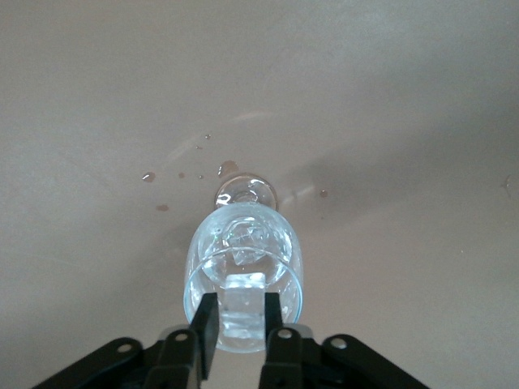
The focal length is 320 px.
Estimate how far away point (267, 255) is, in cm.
19.1
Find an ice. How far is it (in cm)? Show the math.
Pixel: (244, 295)
Edge pixels: (242, 338), (243, 274)
Apparent span = sqrt((243 - 242)**2 + (338 - 274)**2) = 64 px
Physical span ~ 3.3 cm
Depth = focal length * physical span / apparent span = 320 * 3.3 / 64 = 16.5 cm
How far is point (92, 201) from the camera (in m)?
0.35
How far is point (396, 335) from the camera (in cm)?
40.3
